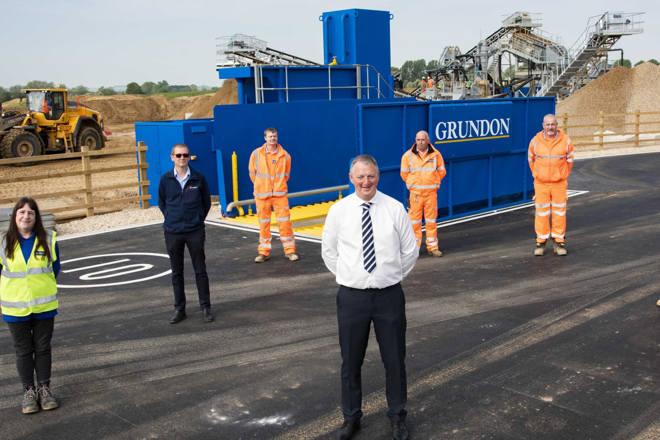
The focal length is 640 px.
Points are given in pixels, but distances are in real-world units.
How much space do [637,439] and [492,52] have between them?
5184 cm

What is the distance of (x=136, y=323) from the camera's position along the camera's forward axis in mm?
7318

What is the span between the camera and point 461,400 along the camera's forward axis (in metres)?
5.15

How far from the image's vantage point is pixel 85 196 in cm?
1494

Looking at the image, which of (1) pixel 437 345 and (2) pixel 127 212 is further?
(2) pixel 127 212

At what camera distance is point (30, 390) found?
17.5 feet

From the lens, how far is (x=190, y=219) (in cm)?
709

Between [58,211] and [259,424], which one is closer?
[259,424]

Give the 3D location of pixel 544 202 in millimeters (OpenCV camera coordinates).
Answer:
(3271, -262, 9735)

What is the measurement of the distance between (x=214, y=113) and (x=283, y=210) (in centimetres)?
350

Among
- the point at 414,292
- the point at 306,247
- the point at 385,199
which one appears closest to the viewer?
the point at 385,199

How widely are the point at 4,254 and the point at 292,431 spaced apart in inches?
104

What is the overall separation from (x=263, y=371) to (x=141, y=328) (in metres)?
1.94

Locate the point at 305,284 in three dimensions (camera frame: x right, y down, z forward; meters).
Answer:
(-0.32, 0.87, 8.64)

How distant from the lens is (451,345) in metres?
6.32

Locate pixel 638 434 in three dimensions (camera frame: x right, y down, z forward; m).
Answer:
(2.18, 1.51, 4.55)

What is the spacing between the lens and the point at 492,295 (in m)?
7.88

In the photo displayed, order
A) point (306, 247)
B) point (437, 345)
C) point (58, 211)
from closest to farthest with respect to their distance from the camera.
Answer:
1. point (437, 345)
2. point (306, 247)
3. point (58, 211)

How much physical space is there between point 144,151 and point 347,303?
11.6 meters

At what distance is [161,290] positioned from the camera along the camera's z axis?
8.60 meters

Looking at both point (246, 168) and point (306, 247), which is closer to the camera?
point (306, 247)

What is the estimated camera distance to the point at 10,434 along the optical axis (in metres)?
4.96

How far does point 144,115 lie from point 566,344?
180 feet
